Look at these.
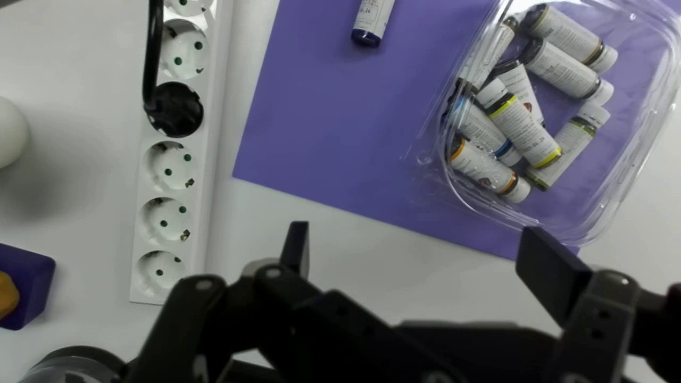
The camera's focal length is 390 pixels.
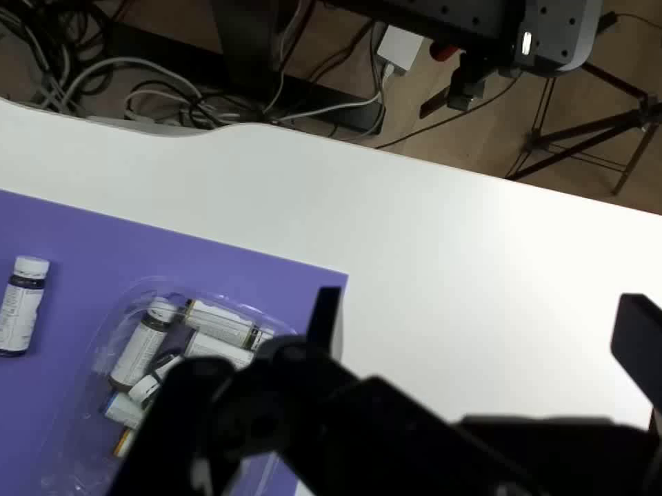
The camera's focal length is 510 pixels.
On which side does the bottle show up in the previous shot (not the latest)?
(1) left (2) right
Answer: (2) right
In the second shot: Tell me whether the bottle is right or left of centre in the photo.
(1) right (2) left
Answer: (2) left
